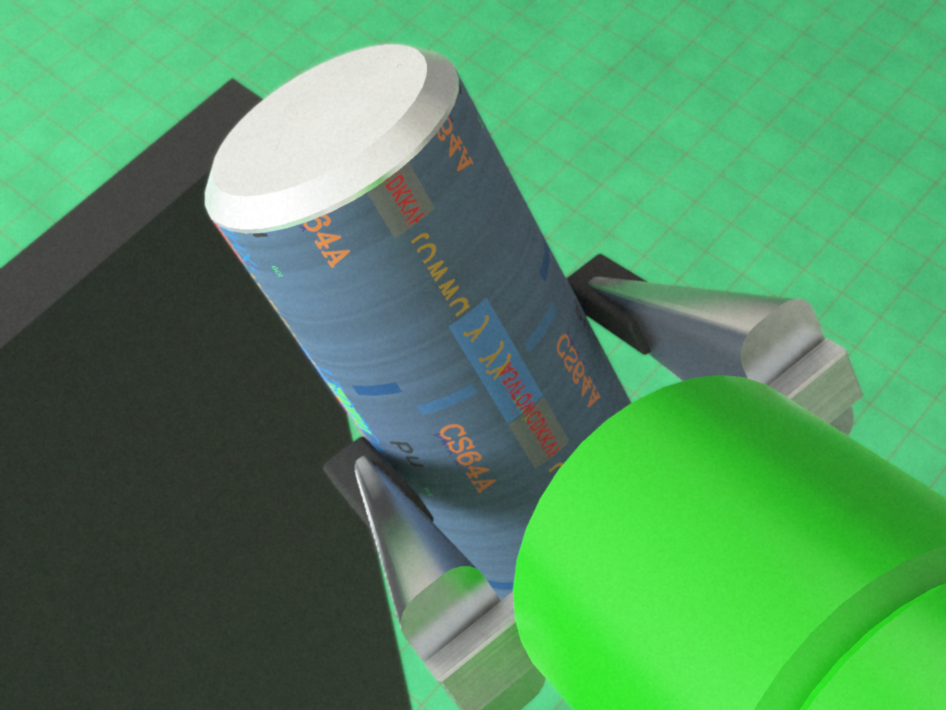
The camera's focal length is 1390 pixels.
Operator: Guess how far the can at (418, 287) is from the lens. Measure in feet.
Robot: 0.8
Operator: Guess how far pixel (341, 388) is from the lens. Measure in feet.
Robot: 0.9
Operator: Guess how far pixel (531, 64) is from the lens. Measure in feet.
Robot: 5.2
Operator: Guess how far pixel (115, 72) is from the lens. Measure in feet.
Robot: 5.2
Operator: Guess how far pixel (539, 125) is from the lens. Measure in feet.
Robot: 5.0
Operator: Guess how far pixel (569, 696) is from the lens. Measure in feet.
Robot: 0.7
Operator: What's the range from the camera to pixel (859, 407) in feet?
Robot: 4.4
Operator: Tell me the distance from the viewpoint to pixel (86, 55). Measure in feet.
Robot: 5.3
